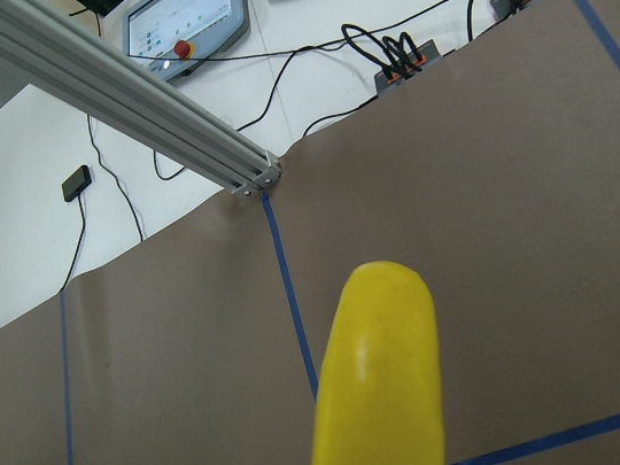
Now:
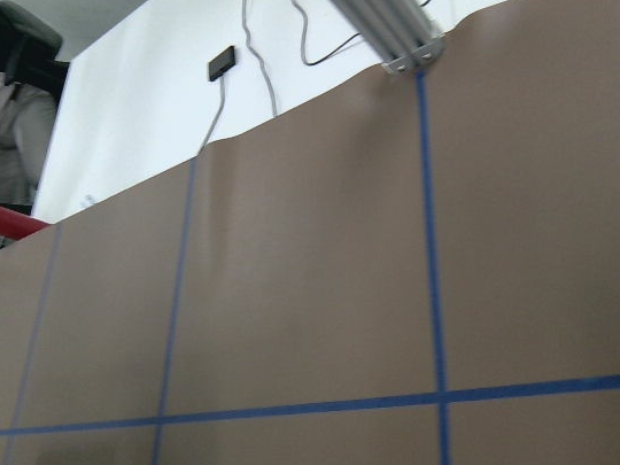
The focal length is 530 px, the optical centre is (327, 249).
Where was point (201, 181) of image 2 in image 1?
[74, 318]
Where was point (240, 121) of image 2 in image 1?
[105, 240]
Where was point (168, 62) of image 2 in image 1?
[19, 185]
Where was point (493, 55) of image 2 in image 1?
[323, 174]
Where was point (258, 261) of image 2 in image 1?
[145, 393]
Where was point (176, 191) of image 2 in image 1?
[48, 330]
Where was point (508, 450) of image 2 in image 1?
out of view
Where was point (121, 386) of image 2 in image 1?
out of view
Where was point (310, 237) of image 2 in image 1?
[192, 362]
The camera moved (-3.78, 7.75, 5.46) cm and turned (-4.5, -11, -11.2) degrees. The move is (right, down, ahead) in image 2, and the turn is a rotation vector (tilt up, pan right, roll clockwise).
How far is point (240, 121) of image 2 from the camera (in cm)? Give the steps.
Match in image 1: (105, 240)
Lens distortion: small
Corrected for the turn = (105, 240) rotated by (4.5, 11, 11.2) degrees = (225, 169)
Shift in y = 169 - 121 = 48 px
Pixels from centre = 169 - 249 = -80 px
Depth = (focal length × move down - pixels from centre × move ahead) / shift = (530 × 7.75 - (-80) × 5.46) / 48 = (4107.5 - (-436.8)) / 48 = 4544.3 / 48 = 94.7 cm
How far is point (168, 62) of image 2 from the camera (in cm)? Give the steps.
Match in image 1: (19, 185)
Lens distortion: small
Corrected for the turn = (19, 185) rotated by (4.5, 11, 11.2) degrees = (159, 104)
Shift in y = 104 - 62 = 42 px
Pixels from centre = 104 - 249 = -145 px
Depth = (focal length × move down - pixels from centre × move ahead) / shift = (530 × 7.75 - (-145) × 5.46) / 42 = (4107.5 - (-791.7)) / 42 = 4899.2 / 42 = 116.6 cm
